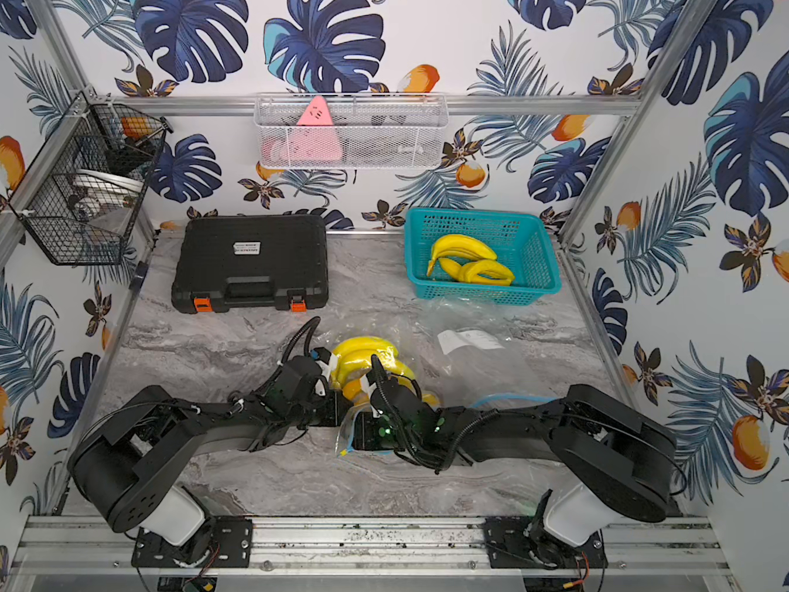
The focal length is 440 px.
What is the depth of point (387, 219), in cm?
125.8
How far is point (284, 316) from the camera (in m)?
1.072
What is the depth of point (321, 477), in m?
0.836
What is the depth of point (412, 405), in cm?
69.1
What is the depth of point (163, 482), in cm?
46.3
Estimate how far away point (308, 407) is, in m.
0.773
